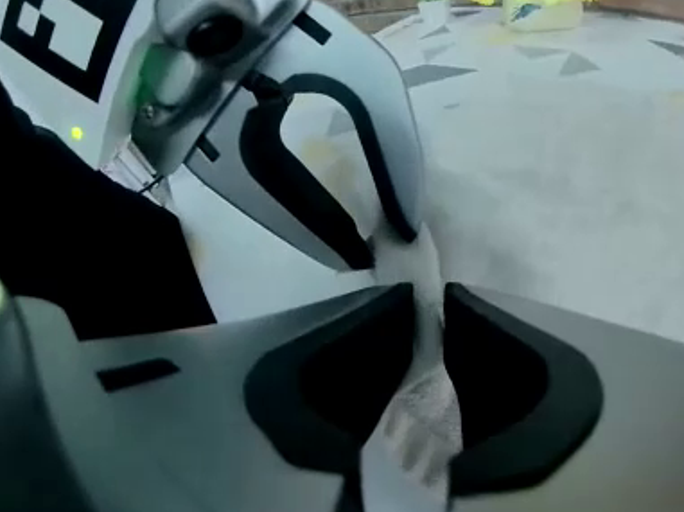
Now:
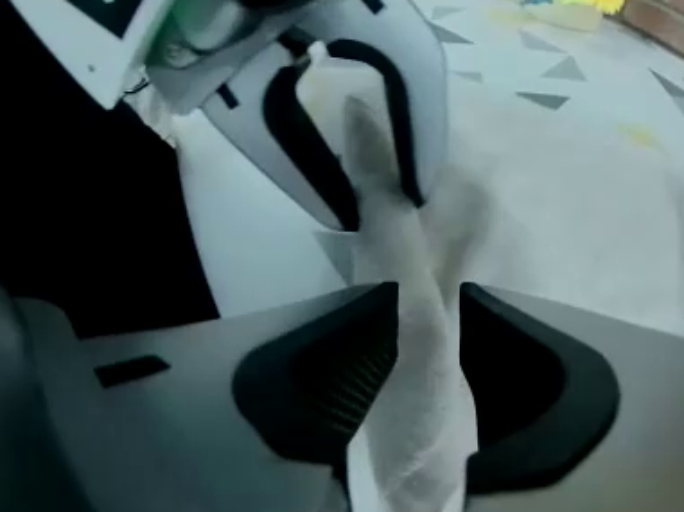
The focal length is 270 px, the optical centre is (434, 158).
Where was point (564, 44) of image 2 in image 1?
[561, 44]
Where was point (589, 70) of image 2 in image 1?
[597, 59]
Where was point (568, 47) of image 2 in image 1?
[566, 45]
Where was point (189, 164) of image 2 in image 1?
[213, 272]
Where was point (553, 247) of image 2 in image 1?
[662, 235]
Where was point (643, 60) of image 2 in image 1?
[637, 33]
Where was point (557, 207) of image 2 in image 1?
[644, 194]
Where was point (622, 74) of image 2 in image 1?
[627, 52]
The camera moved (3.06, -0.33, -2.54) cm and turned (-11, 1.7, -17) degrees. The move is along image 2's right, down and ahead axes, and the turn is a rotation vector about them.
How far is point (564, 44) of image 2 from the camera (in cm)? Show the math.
Same point in image 1: (561, 44)
Lens distortion: too large to triangulate
Estimated depth ~ 32.1 cm
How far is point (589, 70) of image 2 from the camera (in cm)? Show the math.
Same point in image 1: (597, 59)
Lens distortion: too large to triangulate
Estimated depth ~ 28.4 cm
